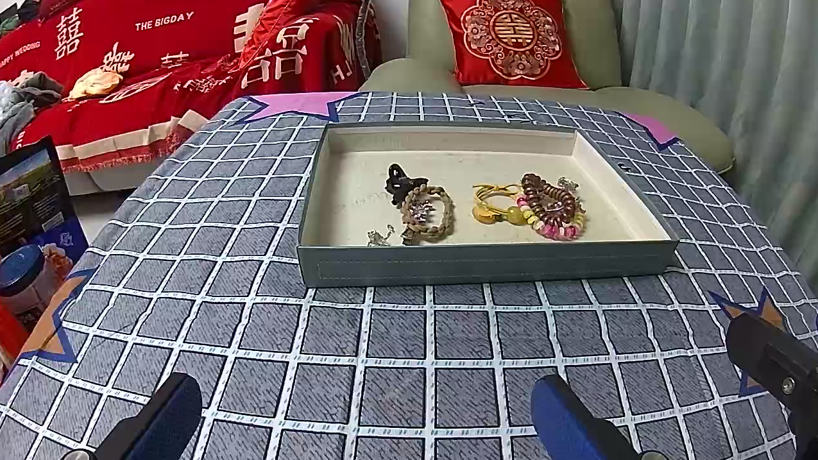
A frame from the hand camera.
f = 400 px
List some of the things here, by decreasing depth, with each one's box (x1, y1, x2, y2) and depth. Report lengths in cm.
- shallow rectangular box: [298, 122, 677, 287], 31.1 cm
- yellow bracelet: [472, 184, 526, 225], 30.6 cm
- beaded bracelet: [401, 184, 454, 245], 30.5 cm
- beaded bracelet: [516, 174, 586, 241], 29.6 cm

